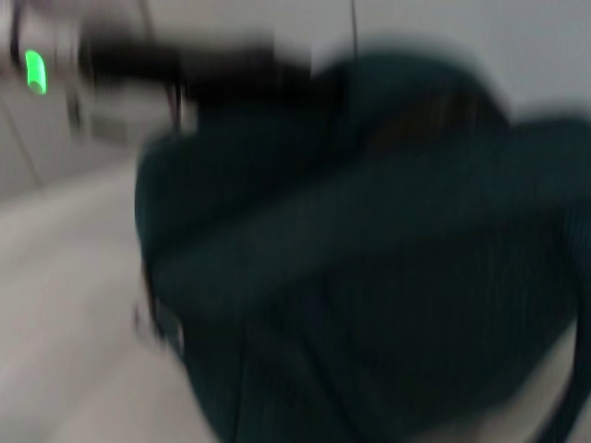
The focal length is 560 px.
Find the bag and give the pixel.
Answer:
(369, 278)

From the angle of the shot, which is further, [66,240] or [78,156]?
[78,156]

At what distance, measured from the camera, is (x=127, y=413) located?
385mm

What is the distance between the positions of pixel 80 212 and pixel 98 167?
0.837 metres

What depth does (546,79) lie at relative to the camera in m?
0.494

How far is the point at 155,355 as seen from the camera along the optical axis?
1.403ft

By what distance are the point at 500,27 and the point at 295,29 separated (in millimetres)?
336

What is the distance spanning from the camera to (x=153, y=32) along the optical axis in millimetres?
1318

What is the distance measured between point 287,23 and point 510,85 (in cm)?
36.6

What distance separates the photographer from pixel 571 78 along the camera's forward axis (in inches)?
18.71

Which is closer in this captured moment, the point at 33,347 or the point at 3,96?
the point at 33,347

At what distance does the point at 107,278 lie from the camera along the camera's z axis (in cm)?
53.4

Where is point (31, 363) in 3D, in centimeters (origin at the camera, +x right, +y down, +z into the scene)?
(-21.2, 10.9, 44.3)

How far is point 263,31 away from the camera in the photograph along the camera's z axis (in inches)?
33.43

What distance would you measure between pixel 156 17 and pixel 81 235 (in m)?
0.810

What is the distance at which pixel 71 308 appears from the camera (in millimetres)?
499

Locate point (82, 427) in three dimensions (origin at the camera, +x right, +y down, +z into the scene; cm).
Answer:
(-14.8, 13.8, 38.0)
